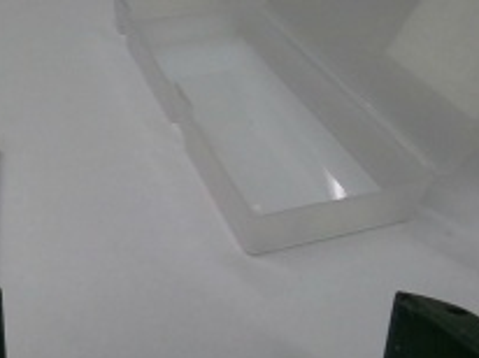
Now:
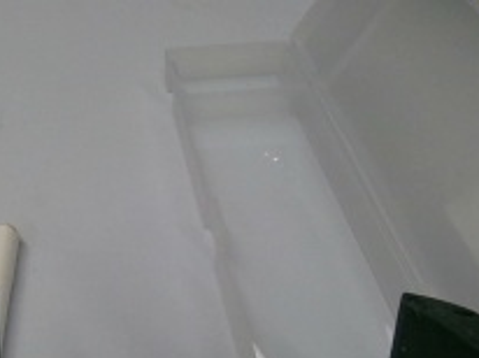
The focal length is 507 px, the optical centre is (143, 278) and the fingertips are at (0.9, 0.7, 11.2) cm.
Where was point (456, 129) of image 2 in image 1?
out of view
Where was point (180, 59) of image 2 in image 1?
[130, 1]
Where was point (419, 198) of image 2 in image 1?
[366, 57]
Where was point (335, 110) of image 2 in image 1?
[278, 19]
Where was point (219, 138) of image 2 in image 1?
[176, 57]
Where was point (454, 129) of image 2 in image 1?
out of view
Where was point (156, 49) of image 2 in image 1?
[106, 6]
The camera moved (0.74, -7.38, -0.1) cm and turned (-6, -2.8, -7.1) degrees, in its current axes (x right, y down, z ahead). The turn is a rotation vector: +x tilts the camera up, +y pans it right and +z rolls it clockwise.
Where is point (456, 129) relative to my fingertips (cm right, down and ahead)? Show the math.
Match in image 1: out of view, so can't triangulate
Depth by eye ≈ 19.9 cm
Right of the camera = (x − centre x) × depth / focal length = (456 − 143) × 19.9 / 507 = 12.3 cm
Down from the camera = (y − centre y) × depth / focal length = (129 − 278) × 19.9 / 507 = -5.8 cm
From the fingertips = (right, down, depth) − fingertips = (12.3, -5.8, 19.9) − (0.9, 0.7, 11.2) = (11.4, -6.5, 8.7) cm
Between the fingers? no
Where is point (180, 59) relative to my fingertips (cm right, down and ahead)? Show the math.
Match in image 1: (130, 1)
Lens distortion: small
Without the rotation = (130, 1) rotated by (6, 2.8, 7.1) degrees = (195, -71)
Disparity in y = -71 − 59 = -130 px
Pixels from centre = -71 − 278 = -349 px
Depth = (focal length × move down − pixels from centre × move ahead) / disparity = (507 × (-7.38) − (-349) × (-0.1)) / (-130) = (-3741.66 − 34.9) / (-130) = -3776.56 / (-130) = 29.1 cm
Right of the camera = (x − centre x) × depth / focal length = (180 − 143) × 29.1 / 507 = 2.1 cm
Down from the camera = (y − centre y) × depth / focal length = (59 − 278) × 29.1 / 507 = -12.6 cm
From the fingertips = (right, down, depth) − fingertips = (2.1, -12.6, 29.1) − (0.9, 0.7, 11.2) = (1.2, -13.3, 17.9) cm
Between the fingers? no
